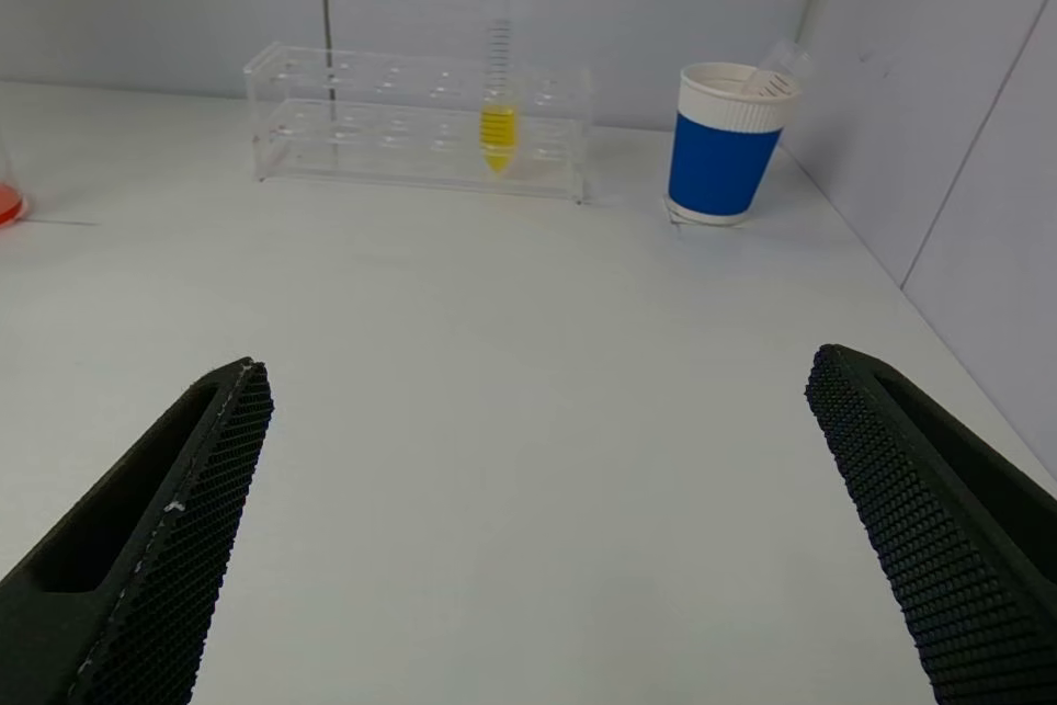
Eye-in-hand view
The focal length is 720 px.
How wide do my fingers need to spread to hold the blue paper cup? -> 6.3 centimeters
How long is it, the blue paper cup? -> 11.0 centimeters
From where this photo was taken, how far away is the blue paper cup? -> 45.0 centimeters
